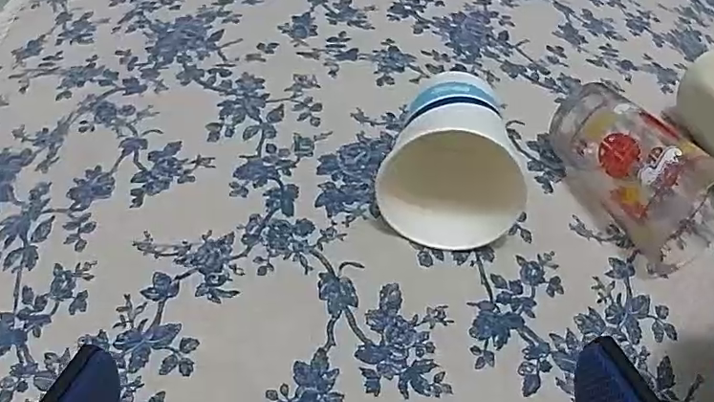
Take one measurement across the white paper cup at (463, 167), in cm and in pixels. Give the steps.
Actual size ≈ 6.7 cm
Edges: (399, 136), (525, 198)
Apparent size = √((525 − 399)² + (198 − 136)²) = 140 px
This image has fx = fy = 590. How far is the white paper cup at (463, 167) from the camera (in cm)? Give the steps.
Depth = focal length × actual size / apparent size = 590 × 6.7 / 140 = 28.2 cm
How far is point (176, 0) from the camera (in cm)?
49.1
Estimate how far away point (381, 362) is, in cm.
24.6
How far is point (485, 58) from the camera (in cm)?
43.4
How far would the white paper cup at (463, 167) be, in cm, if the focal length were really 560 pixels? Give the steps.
Depth = focal length × actual size / apparent size = 560 × 6.7 / 140 = 26.8 cm
